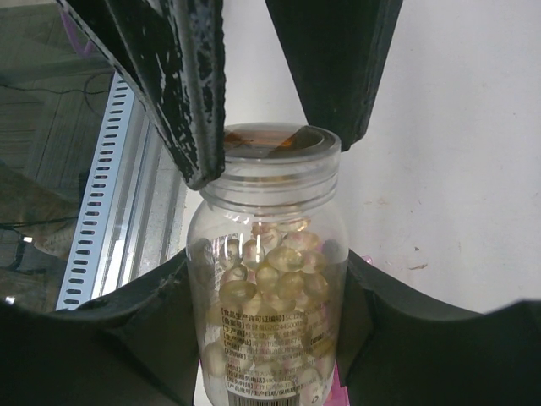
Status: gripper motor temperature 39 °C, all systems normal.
As seen in the photo, which lies farther from the camera: the pills at (269, 282) or point (17, 101)? Use a full sentence.

Between the pills at (269, 282) and point (17, 101), the object deeper in the scene is point (17, 101).

How far apart, point to point, are point (408, 90) and the pills at (269, 282) (cm)? Tell me briefly.

Straight-line distance, point (408, 90) to the pills at (269, 282): 32.9 cm.

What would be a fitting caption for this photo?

A clear jar of shiny, yellowish capsule-like pieces sits between the dark fingers of a gripper above a white surface.

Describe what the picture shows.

A gripper with worn dark fingers is positioned around a clear, labelled jar full of glossy yellowish pieces, with a white surface and a slotted metal strip behind it.

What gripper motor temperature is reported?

The reported gripper motor temperature is 39 °C.

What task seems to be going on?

Grasping a clear jar

what depth is point (199, 394) at
Use cm. Use a full sentence.

The picture puts point (199, 394) at a depth of 29.3 cm.

